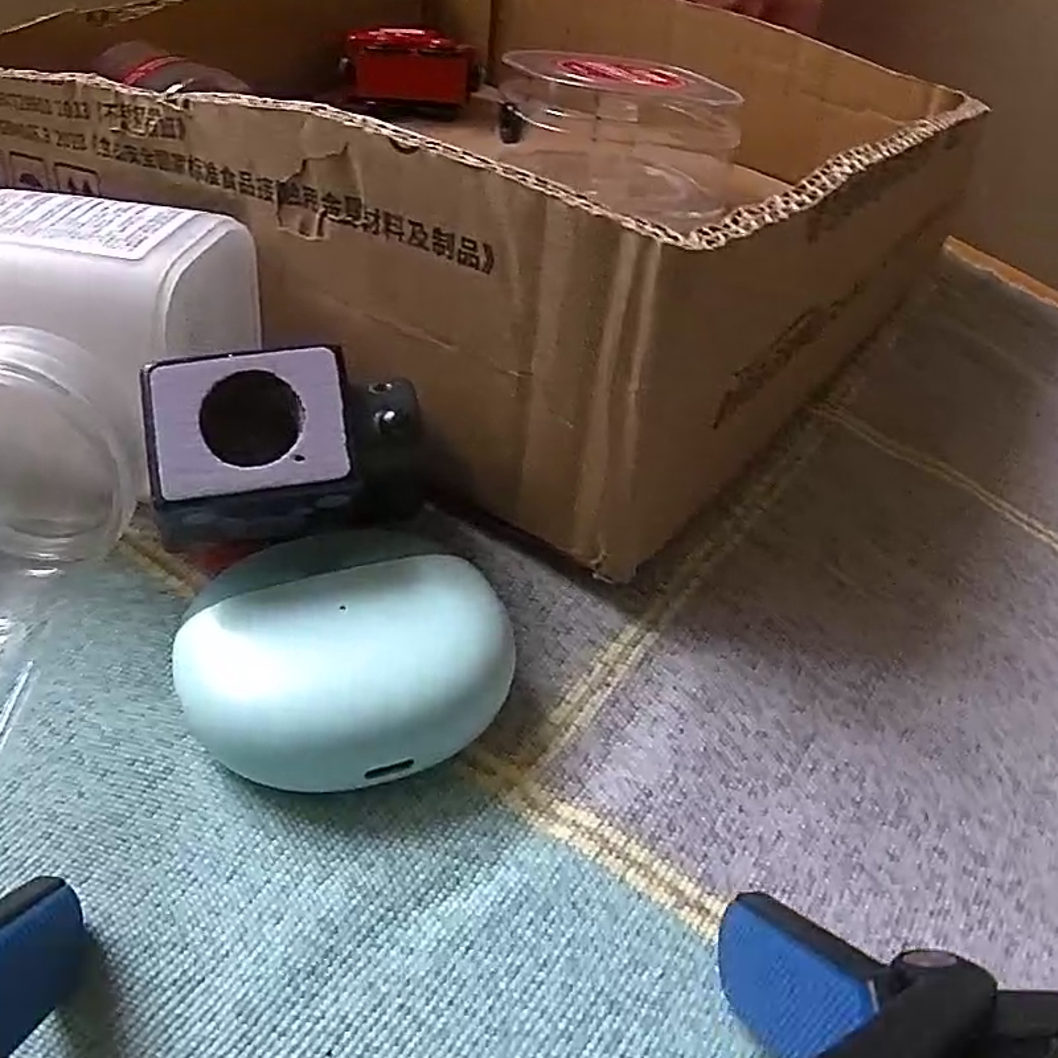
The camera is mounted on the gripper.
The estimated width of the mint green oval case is 5.8 centimetres.
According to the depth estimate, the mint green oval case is 15.5 centimetres from the camera.
